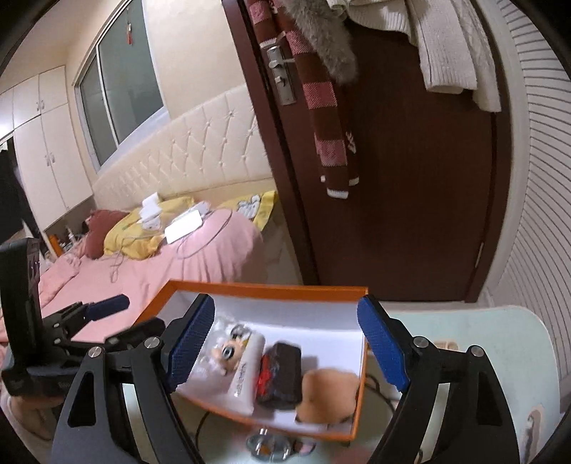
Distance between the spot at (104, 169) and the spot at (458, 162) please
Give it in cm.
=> 203.3 cm
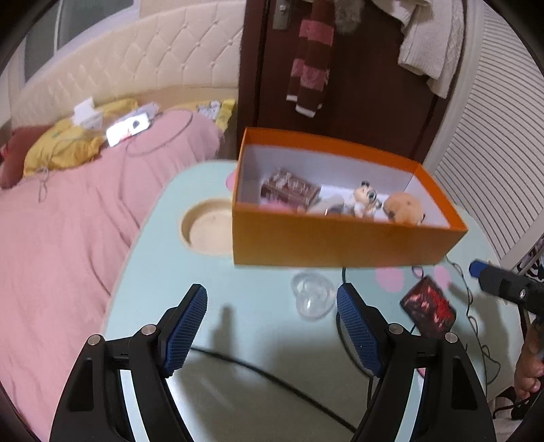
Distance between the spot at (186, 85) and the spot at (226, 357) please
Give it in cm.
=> 79.7 cm
